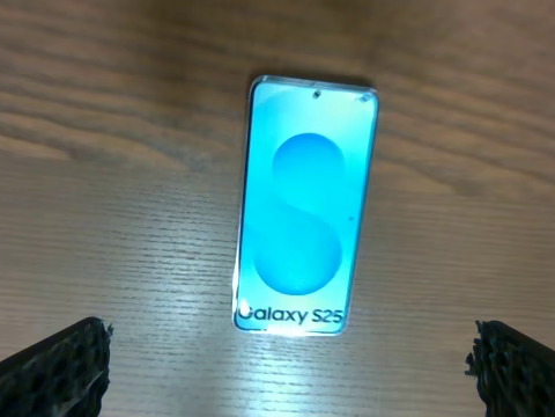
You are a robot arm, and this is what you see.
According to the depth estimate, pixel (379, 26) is 20.0 cm from the camera.
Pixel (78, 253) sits 21.2 cm from the camera.
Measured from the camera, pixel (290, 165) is 20.4 cm away.
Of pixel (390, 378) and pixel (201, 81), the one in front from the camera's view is pixel (201, 81).
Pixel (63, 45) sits 18.8 cm from the camera.
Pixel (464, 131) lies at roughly 21.8 cm from the camera.
